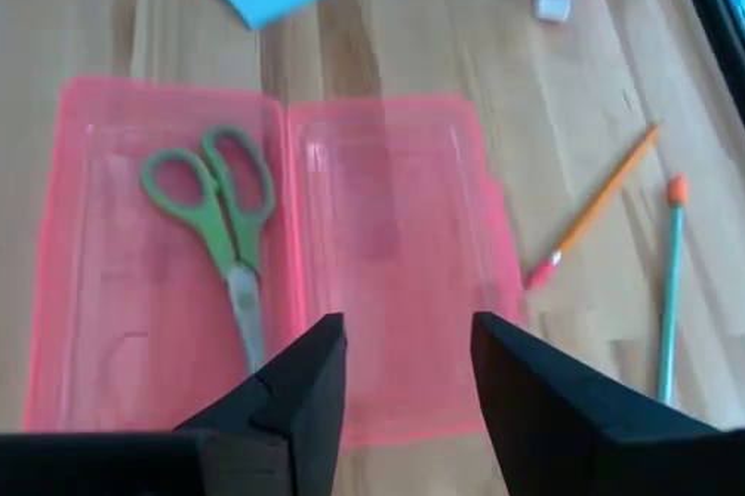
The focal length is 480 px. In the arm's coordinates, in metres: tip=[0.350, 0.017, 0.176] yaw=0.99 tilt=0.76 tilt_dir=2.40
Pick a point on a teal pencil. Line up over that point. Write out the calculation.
Teal pencil: pixel (679, 184)
Spot straight below the gripper: (338, 400)
Offset right in the image ≈ 0.266 m
Offset up in the image ≈ 0.166 m
Image right, in the arm's axes = (cos(yaw), sin(yaw)) = (cos(0.99), sin(0.99)) = (0.549, 0.836)
Image up, in the arm's axes = (-sin(yaw), cos(yaw)) = (-0.836, 0.549)
Move = offset right × image right + offset up × image up = 0.266 × (0.549, 0.836) + 0.166 × (-0.836, 0.549) = (0.007, 0.314) m
Goal = tip + move = (0.350, 0.017) + (0.007, 0.314) = (0.357, 0.331) m
Length of the move = √(0.007² + 0.314²) = 0.314 m
Lined up before moving (within 0.02 m)? 0.314 ≥ 0.02, so no
